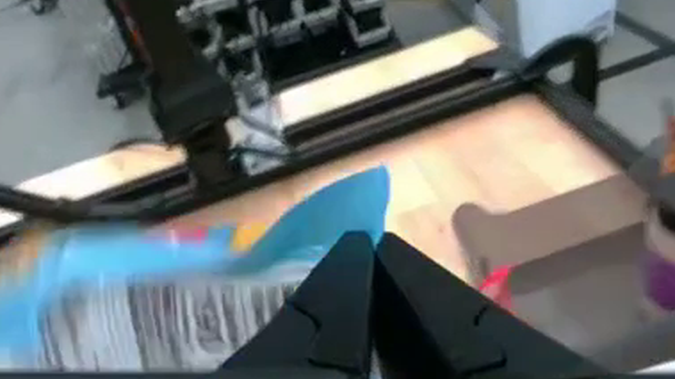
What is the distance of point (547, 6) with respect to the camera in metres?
2.053

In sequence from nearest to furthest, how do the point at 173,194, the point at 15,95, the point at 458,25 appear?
the point at 173,194, the point at 458,25, the point at 15,95

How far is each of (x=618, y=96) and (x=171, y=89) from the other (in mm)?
1838

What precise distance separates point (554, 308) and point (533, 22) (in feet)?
6.296

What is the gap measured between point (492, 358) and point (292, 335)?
22mm

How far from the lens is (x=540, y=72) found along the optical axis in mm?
643

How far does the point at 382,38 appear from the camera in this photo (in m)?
2.355

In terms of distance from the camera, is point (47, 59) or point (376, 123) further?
point (47, 59)

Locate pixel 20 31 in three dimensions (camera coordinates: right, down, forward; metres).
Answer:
(-2.134, -1.064, 3.693)

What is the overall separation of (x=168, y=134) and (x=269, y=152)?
11.9 centimetres

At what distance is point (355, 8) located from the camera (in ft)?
7.282

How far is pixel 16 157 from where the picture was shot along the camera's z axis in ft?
8.020

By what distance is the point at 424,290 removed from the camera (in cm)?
8.0

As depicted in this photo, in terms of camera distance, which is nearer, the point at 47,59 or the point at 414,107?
the point at 414,107

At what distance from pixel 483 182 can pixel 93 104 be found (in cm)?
250.2

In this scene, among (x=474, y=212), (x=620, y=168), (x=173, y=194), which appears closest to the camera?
(x=474, y=212)

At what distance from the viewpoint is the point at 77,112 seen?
103.82 inches

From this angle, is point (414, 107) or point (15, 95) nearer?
point (414, 107)

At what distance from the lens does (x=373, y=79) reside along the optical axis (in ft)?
2.417

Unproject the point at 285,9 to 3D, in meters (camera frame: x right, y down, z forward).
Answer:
(-0.202, -0.697, 2.183)

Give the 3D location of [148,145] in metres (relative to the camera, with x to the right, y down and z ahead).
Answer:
(-0.249, -0.059, 0.744)

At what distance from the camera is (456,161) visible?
0.599m

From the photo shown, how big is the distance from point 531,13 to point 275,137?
1.753 meters
